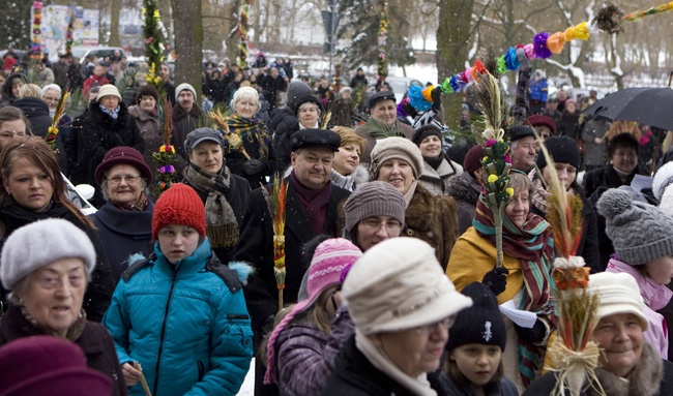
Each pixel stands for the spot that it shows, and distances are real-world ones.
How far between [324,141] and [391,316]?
10.5ft

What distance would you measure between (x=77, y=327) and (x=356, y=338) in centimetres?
116

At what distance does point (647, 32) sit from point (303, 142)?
5493 centimetres

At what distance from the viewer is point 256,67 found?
3044cm

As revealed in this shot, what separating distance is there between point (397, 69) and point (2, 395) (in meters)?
59.1

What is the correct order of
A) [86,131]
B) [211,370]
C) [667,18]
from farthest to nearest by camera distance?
[667,18] > [86,131] > [211,370]

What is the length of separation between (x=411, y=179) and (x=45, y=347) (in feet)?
12.9

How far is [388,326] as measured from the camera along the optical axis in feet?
9.17

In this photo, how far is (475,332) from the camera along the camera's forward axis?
13.9ft

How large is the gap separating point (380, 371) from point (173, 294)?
2017 millimetres

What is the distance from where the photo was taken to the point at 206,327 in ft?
15.3

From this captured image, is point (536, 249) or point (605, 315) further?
point (536, 249)

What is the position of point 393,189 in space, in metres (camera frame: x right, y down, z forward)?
(0.30, -0.04, 5.14)

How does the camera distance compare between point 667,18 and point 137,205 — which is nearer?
point 137,205

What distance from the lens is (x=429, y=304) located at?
9.29 ft

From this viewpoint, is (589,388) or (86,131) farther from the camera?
(86,131)

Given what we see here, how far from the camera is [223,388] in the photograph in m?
4.62

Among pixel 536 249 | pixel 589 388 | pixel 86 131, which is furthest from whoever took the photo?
pixel 86 131

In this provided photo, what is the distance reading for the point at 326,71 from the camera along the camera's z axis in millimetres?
42125

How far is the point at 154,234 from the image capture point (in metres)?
4.89

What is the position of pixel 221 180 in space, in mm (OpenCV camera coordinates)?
(-881, -134, 7504)

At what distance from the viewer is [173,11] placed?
1909 centimetres

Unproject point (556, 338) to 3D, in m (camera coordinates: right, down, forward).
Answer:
(0.84, 0.54, 3.74)
